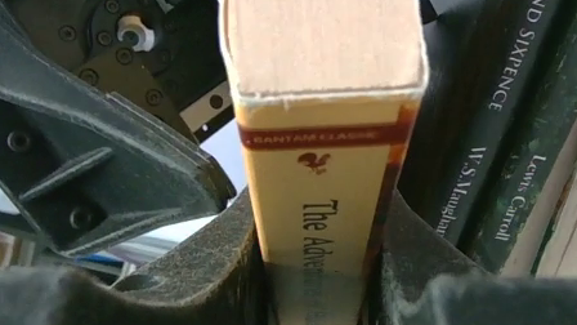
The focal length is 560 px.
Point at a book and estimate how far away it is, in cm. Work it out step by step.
Pixel: (320, 9)
Opposite edges: (232, 97), (426, 71)
Apparent size = √((426 − 232)² + (97 − 71)²) = 196 px
Actual size ≈ 2.0 cm
Depth = focal length × actual size ÷ apparent size = 560 × 2.0 ÷ 196 = 5.7 cm
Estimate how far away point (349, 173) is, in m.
0.068
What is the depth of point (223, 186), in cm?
13.0
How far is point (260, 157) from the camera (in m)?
0.064
